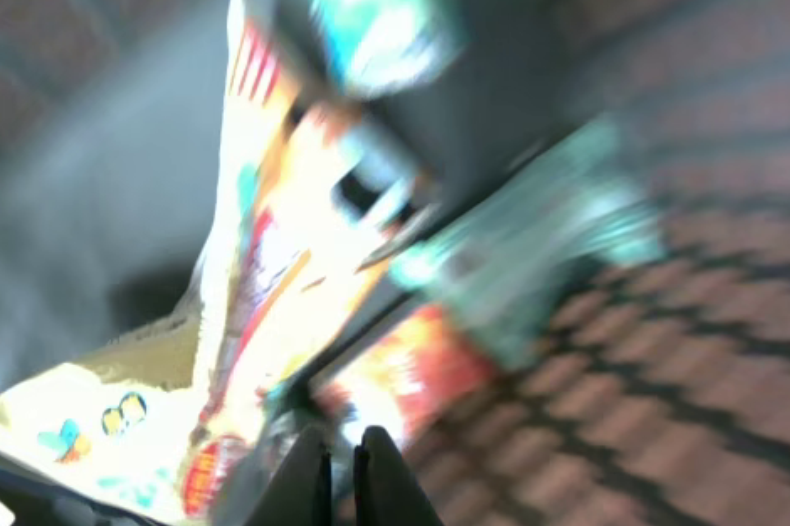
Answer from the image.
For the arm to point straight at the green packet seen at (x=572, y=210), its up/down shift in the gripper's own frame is 2.8cm down.
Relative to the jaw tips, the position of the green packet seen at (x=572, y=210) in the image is higher.
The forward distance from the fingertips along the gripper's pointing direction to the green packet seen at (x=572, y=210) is 20.0cm.
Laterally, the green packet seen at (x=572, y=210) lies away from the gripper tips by 12.3cm to the right.
